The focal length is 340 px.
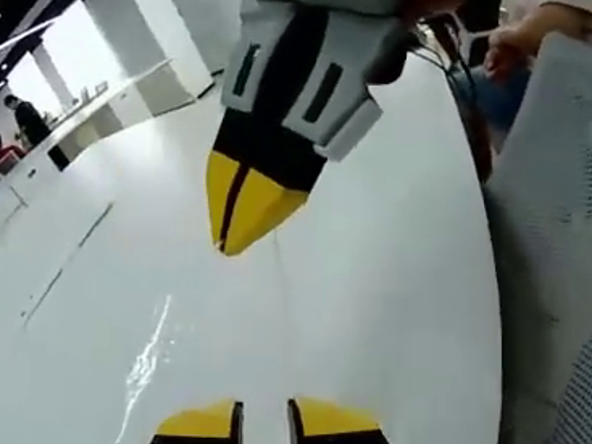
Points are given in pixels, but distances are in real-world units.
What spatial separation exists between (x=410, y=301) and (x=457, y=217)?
9.6 cm

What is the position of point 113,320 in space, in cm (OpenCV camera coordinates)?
(-19.7, 10.7, 32.2)

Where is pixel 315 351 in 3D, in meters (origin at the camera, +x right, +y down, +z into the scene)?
(0.015, 0.091, 0.230)

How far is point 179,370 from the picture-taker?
25.0 cm

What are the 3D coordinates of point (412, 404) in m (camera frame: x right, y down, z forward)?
(0.073, 0.108, 0.177)

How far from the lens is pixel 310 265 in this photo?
0.295m

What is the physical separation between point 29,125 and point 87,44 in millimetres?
1982

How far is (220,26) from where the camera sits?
14.385 ft

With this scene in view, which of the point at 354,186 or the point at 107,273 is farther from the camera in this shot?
the point at 107,273

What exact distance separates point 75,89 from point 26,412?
6241 millimetres

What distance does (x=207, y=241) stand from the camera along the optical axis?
374 millimetres

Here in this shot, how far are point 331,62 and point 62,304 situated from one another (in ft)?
1.490

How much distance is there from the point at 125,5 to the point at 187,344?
187.45 inches

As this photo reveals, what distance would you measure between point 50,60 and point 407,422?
6.970 m

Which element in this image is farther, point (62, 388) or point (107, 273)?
point (107, 273)

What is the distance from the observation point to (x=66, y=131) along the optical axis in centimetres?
252.0

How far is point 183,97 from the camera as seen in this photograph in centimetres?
393.7

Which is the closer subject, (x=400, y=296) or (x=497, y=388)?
(x=497, y=388)

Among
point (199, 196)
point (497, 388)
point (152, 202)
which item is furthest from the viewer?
point (152, 202)

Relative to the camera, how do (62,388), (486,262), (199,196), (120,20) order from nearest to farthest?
(486,262) < (62,388) < (199,196) < (120,20)

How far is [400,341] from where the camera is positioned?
21.4 cm

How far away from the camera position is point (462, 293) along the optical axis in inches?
8.80

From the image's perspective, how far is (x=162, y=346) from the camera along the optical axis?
275 mm
